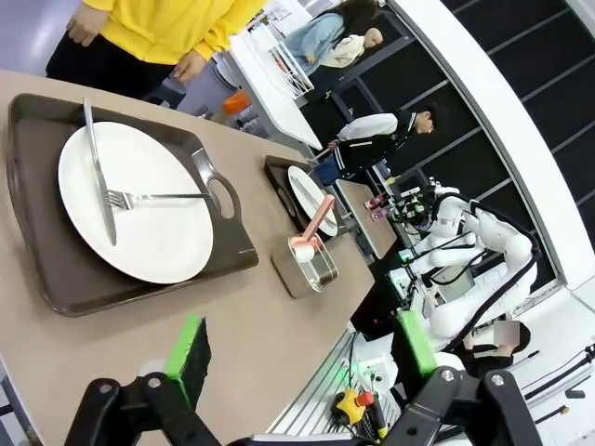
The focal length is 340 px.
The Euclidean distance from the surface at (x=137, y=390) to the surface at (x=350, y=86) measures 182.8 inches.
The camera sees the surface at (x=423, y=427) at a depth of 3.0 inches.
A string stretched from the surface at (x=203, y=226) to the surface at (x=550, y=310) would measure 168.8 inches.
By my estimate, the surface at (x=550, y=310) is 124.9 inches from the camera.
From where the picture was taken, the surface at (x=137, y=390) is about 3.7 inches away.
